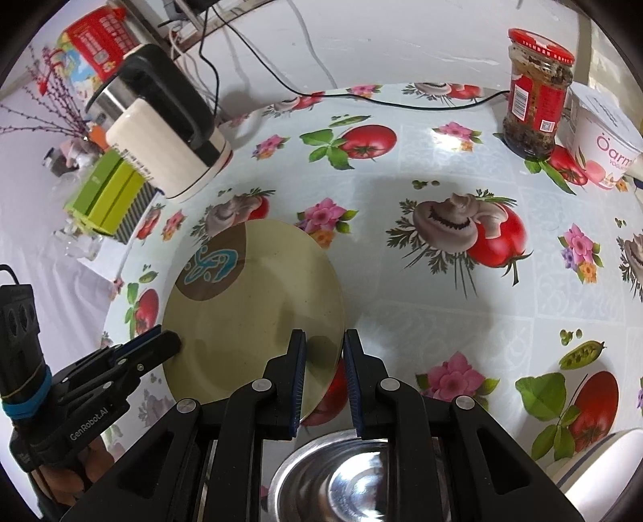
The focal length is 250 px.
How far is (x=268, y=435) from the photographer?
0.209 feet

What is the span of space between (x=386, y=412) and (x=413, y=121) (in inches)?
11.66

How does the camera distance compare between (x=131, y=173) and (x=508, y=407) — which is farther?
(x=131, y=173)

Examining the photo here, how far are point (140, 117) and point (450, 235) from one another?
36.9 cm

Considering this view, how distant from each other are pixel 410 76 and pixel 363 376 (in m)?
0.496

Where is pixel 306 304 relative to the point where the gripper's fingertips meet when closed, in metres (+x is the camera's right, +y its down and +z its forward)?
(-0.009, -0.019, 0.009)

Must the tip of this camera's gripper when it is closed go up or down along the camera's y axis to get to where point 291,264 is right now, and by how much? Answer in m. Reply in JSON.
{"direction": "up", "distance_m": 0.042}

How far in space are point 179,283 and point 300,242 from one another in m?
0.108

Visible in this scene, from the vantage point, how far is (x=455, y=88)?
23.9 centimetres

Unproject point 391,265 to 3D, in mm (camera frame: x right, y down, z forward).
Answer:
(53, -6, 181)

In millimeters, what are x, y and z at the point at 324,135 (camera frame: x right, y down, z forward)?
(5, -175, 277)

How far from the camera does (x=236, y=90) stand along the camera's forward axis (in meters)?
0.447

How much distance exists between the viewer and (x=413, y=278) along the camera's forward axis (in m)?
0.171

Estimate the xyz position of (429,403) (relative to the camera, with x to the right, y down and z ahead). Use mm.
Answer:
(36, 43, 69)

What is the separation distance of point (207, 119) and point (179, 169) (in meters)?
0.093

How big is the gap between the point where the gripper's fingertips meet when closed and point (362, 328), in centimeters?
5.0

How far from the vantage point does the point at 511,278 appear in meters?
0.143

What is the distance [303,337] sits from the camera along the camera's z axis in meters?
0.112

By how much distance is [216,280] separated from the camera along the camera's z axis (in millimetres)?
172

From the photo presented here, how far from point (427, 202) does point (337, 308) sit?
131 millimetres

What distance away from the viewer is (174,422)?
0.054 m

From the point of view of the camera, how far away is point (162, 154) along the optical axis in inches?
10.16

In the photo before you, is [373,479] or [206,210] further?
[206,210]

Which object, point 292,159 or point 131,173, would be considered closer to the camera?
point 292,159

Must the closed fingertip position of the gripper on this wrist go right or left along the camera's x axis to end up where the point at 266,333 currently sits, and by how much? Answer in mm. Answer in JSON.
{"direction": "left", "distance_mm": 34}

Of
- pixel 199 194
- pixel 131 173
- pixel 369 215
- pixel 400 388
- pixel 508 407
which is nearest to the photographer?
pixel 400 388

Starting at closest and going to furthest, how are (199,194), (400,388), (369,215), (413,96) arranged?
(400,388) < (369,215) < (413,96) < (199,194)
